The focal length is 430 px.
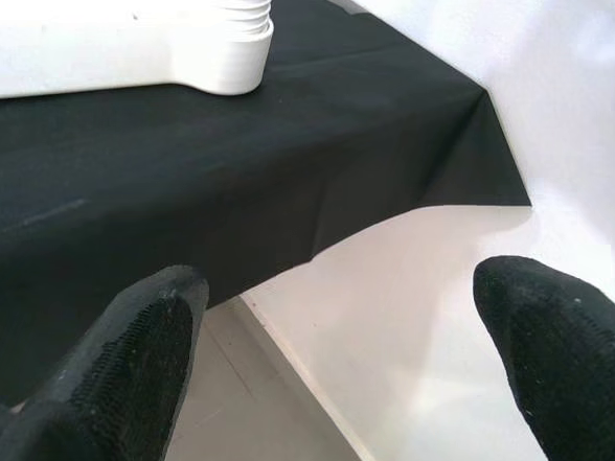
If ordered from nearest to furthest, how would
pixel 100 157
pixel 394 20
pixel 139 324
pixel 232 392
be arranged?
pixel 139 324 < pixel 100 157 < pixel 394 20 < pixel 232 392

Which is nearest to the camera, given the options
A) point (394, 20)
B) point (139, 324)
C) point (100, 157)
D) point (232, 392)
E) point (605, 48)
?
point (139, 324)

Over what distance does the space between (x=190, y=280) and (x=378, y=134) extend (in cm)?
25.2

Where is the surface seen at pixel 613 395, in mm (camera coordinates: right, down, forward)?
(45, 24, 63)

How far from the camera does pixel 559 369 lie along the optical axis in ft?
0.24

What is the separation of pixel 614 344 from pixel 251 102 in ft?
0.82

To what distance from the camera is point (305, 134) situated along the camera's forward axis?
276 millimetres

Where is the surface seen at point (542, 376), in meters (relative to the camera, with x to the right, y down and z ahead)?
(0.043, 0.027, 0.077)

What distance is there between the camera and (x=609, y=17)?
0.953 ft

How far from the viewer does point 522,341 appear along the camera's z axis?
8.2 cm

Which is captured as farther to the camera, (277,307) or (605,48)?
(277,307)

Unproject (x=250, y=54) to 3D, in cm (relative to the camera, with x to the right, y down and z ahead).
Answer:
(-3.3, -10.2, 24.8)

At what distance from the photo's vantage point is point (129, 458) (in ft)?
0.21

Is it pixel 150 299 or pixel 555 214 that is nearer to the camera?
pixel 150 299

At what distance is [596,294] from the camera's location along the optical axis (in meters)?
0.07

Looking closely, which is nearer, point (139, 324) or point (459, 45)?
point (139, 324)

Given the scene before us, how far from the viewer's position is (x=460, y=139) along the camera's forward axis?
393mm

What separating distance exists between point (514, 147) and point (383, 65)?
0.14 meters

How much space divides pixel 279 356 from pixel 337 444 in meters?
0.20

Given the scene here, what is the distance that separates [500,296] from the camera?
89 millimetres

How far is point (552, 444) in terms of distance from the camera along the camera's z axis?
0.08 meters

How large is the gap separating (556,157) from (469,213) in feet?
0.34

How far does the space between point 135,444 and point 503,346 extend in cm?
7.3
